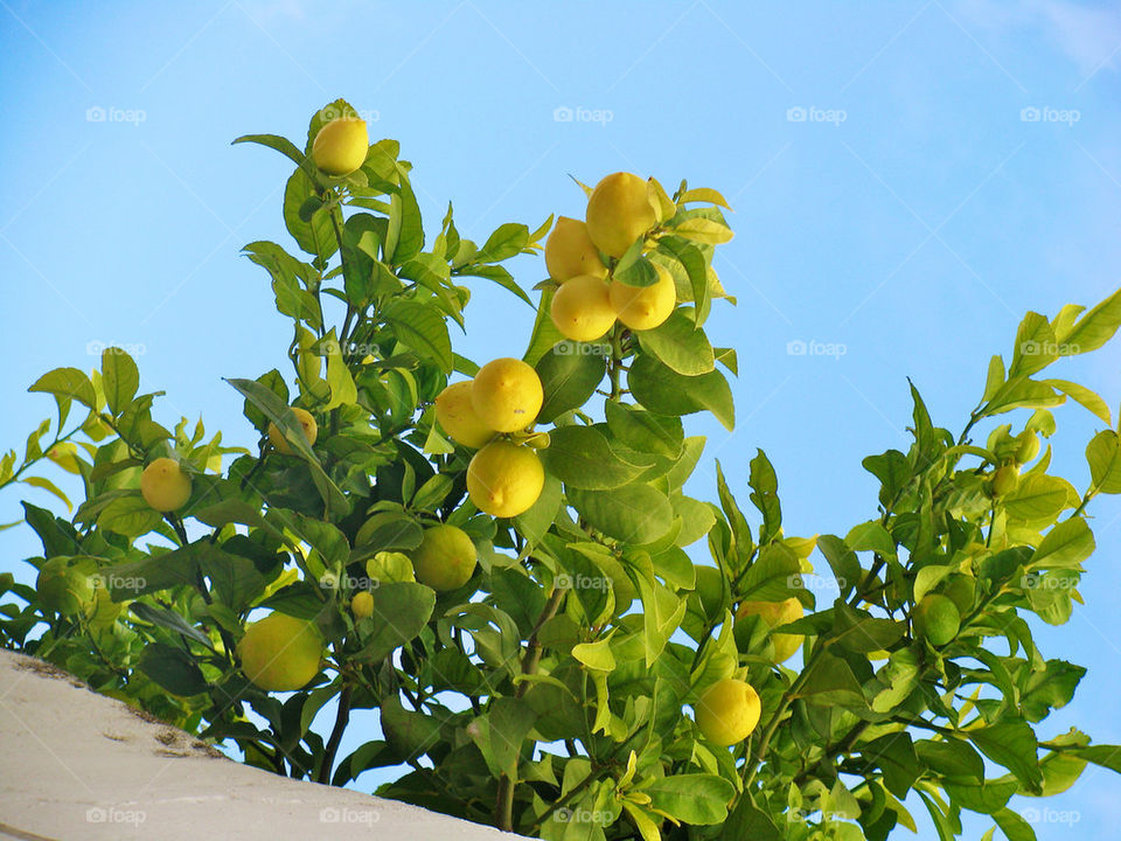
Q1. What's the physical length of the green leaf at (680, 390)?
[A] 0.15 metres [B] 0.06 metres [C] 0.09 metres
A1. [C]

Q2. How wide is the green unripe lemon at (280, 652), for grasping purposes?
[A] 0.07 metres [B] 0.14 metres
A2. [A]

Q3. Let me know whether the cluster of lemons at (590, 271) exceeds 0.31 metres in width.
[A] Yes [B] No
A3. [B]

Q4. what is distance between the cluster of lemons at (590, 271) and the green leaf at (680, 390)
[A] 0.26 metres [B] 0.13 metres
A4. [B]

